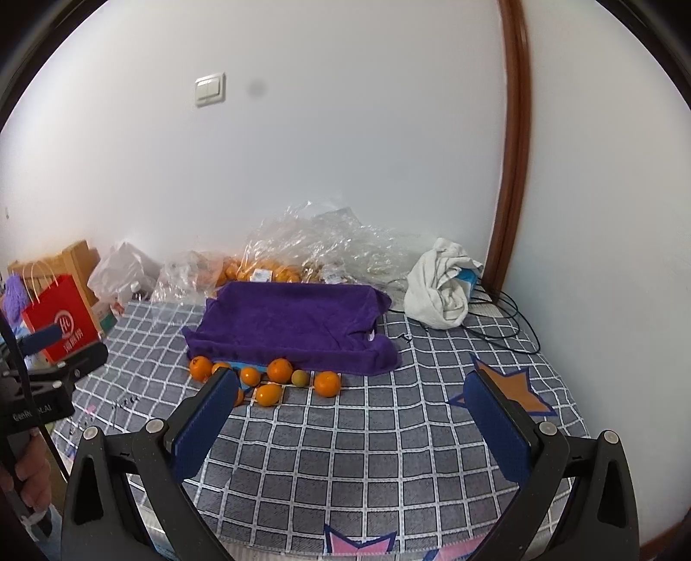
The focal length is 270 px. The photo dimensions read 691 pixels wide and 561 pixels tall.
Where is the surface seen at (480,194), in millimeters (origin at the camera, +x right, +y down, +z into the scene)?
(356, -272, 636)

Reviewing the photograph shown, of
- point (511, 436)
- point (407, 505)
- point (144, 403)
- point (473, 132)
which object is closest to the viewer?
point (511, 436)

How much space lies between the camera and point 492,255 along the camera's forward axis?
2.288 ft

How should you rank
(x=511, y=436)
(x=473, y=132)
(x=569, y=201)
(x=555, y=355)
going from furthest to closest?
(x=473, y=132)
(x=555, y=355)
(x=569, y=201)
(x=511, y=436)

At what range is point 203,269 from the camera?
0.594m

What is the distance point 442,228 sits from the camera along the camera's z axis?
0.690 m

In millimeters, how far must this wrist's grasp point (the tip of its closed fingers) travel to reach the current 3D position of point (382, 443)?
242

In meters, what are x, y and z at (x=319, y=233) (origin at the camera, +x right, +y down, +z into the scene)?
(-0.079, -0.153, 0.660)

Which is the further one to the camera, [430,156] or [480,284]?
[480,284]

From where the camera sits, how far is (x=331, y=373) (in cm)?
38.2

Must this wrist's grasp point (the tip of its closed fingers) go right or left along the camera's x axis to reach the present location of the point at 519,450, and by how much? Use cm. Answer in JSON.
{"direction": "right", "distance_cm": 5.1}

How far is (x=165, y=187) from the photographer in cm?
59.4

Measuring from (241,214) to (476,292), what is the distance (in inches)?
25.95

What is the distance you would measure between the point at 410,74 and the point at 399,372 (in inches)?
26.45

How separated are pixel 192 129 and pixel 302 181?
0.355 m

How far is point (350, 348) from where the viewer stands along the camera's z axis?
17.72 inches

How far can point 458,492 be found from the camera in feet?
0.776

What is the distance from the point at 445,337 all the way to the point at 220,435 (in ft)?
1.405

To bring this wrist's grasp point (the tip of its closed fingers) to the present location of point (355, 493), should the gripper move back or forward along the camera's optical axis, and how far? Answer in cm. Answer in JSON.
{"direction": "forward", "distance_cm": 11.9}

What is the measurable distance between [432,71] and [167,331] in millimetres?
865

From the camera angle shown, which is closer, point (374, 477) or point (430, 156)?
point (374, 477)

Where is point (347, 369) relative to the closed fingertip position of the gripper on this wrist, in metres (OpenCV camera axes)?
(-0.007, 0.084, 0.286)

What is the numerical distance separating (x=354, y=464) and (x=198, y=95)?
2.802 feet

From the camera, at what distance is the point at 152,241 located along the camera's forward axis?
2.220ft

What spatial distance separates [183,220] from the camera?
0.650 m

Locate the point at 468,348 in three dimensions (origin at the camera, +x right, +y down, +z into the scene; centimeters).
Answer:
(22.3, 10.3, 46.3)

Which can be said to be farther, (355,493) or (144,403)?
(144,403)
